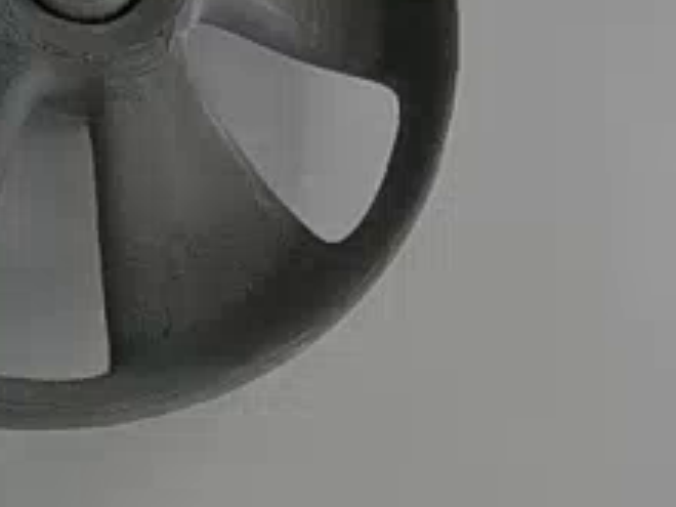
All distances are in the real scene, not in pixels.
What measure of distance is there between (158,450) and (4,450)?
65 mm

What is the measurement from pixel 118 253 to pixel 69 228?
84 millimetres

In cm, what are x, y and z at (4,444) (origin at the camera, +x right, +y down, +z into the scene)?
(-14.4, 8.2, 27.6)

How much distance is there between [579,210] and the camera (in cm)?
38.2

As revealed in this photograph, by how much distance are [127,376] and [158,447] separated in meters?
0.094

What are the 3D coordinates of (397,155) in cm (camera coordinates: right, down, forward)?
(2.4, -3.9, 27.0)

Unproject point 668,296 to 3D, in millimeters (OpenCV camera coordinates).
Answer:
(194, 26, 395)

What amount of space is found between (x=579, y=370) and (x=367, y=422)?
5.05 inches

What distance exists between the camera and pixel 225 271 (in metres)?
0.240

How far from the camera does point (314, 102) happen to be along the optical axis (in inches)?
13.33

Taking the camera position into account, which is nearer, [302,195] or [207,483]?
[207,483]

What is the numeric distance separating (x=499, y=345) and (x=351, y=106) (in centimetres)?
14.8

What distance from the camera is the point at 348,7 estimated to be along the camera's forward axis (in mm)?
272

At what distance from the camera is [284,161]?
1.082 ft

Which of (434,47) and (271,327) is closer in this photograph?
(271,327)

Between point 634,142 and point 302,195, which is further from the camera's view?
point 634,142

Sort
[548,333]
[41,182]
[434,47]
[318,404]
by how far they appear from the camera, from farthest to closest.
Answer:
1. [548,333]
2. [318,404]
3. [41,182]
4. [434,47]

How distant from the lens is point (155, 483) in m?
0.293

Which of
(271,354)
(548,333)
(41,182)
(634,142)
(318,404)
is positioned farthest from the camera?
(634,142)

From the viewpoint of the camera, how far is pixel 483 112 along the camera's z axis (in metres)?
0.369

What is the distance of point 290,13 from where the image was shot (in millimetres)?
260

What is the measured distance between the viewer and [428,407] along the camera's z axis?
33.9cm

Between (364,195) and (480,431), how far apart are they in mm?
138
